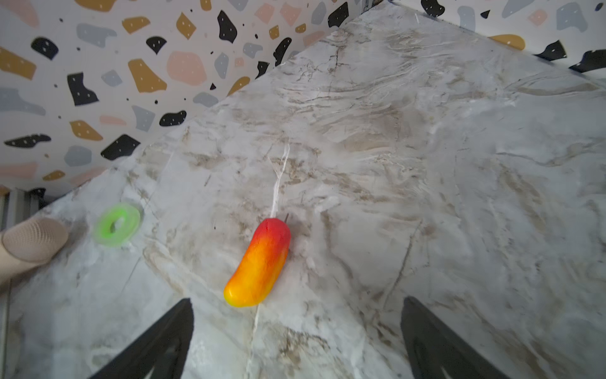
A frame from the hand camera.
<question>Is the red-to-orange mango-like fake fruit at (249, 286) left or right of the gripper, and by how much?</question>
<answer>39 mm left, roughly.</answer>
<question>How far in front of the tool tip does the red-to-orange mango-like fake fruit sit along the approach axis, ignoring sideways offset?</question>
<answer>I'd say 61 mm.</answer>
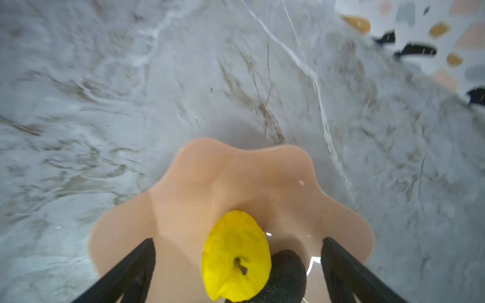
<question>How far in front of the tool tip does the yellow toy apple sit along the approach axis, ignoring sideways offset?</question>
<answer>I'd say 25 mm.</answer>
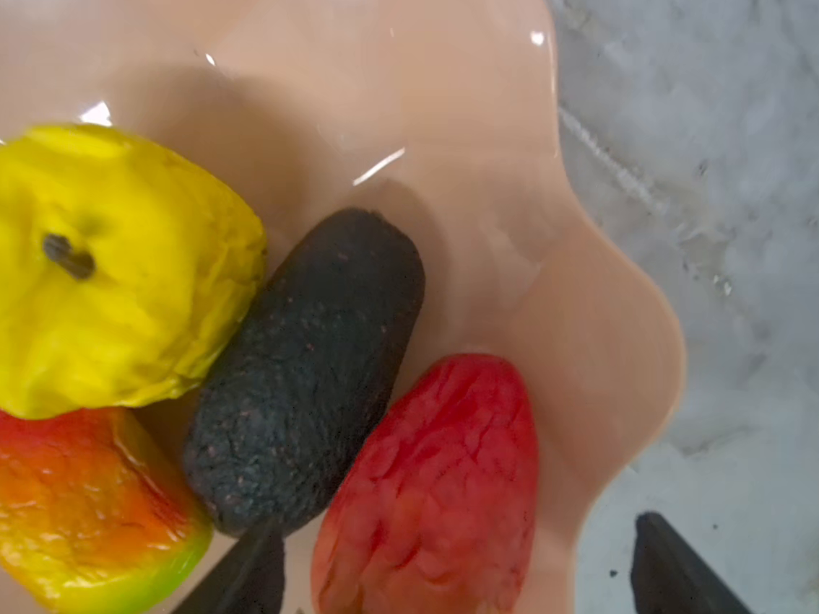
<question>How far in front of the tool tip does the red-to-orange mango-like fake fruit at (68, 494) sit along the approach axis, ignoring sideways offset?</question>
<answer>I'd say 22 mm.</answer>
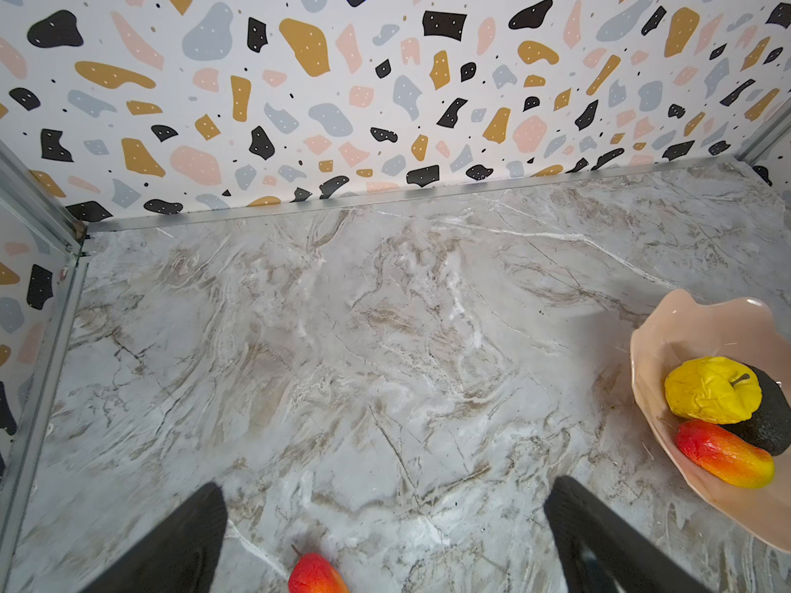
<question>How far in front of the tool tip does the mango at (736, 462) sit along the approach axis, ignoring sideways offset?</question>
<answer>I'd say 156 mm.</answer>
